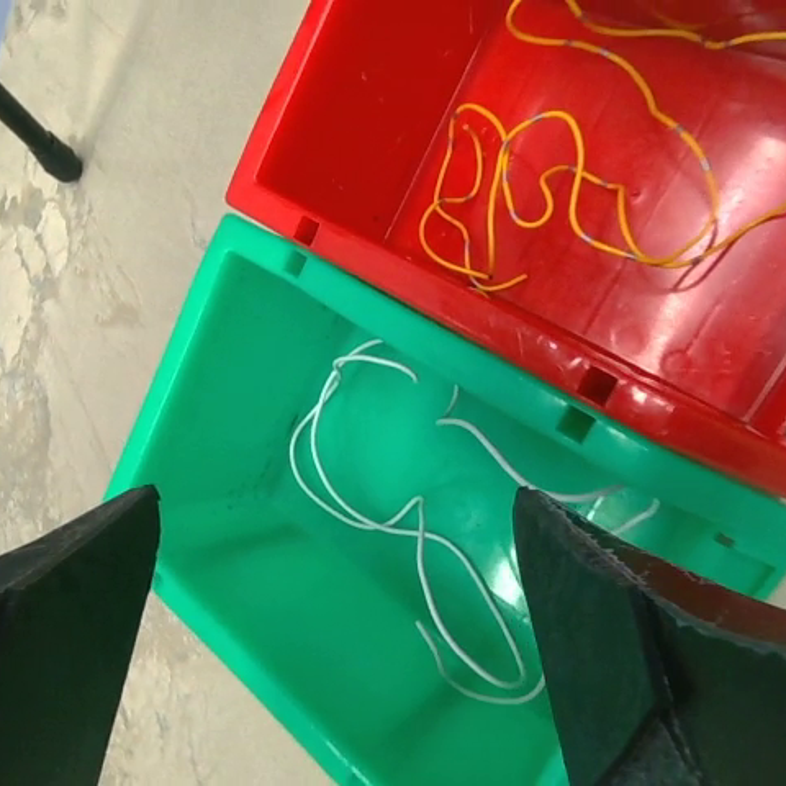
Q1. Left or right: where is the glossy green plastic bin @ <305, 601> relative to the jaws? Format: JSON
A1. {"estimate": "left"}

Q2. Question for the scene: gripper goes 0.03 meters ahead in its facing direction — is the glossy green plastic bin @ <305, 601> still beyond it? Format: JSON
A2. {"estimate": false}

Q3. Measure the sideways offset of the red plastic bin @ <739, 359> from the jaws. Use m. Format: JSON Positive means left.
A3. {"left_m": -0.119}

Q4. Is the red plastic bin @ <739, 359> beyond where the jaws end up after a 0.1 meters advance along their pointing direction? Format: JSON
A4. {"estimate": false}

